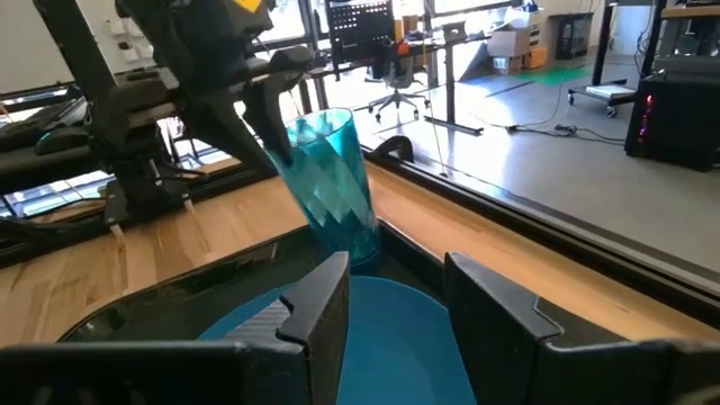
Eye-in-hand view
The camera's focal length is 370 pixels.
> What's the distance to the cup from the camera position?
12.8 inches.
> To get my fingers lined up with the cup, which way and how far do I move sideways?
Left 1.9 inches.
